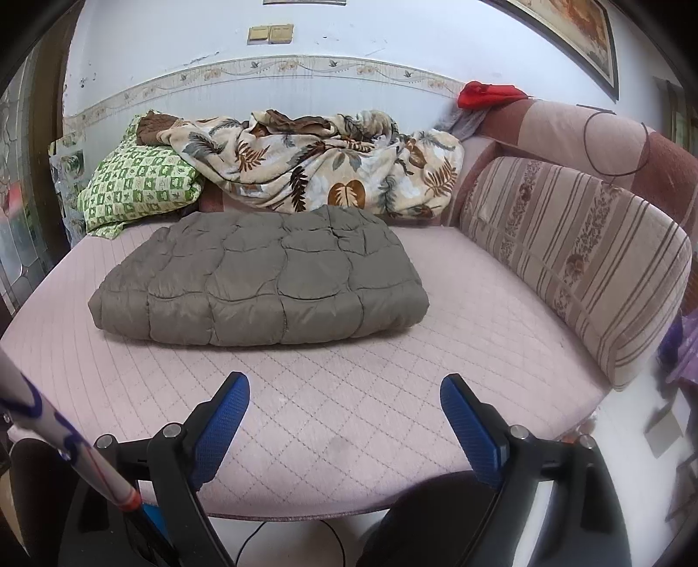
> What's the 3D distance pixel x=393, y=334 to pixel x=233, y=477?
The distance separating pixel x=393, y=334 and pixel x=233, y=477 is roughly 30.3 cm.
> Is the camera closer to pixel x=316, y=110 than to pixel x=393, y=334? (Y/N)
N.
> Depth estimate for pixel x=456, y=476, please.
The distance between the camera and pixel x=456, y=476 comes out to 22.1 cm.
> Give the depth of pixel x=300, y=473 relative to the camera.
Seen from the camera, pixel x=300, y=473 lies at a depth of 23.6 cm.
